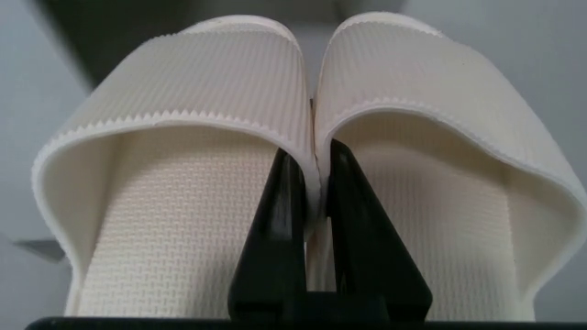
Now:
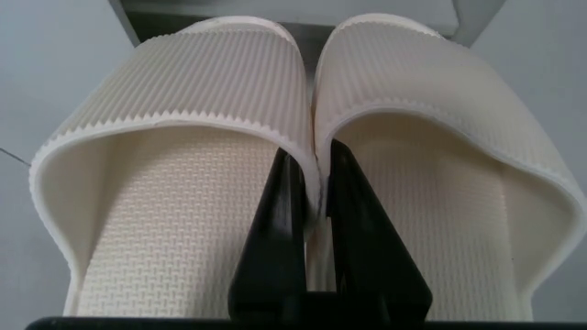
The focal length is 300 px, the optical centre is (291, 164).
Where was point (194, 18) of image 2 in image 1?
hidden
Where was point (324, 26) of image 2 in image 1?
hidden
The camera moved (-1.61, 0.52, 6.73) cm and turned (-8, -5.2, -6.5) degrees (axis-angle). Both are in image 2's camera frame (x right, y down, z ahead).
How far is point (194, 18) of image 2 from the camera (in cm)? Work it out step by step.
Same point in image 1: hidden, so can't triangulate
Depth ≈ 20.6 cm
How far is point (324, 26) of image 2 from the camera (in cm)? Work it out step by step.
Same point in image 1: hidden, so can't triangulate
Depth ≈ 19.8 cm
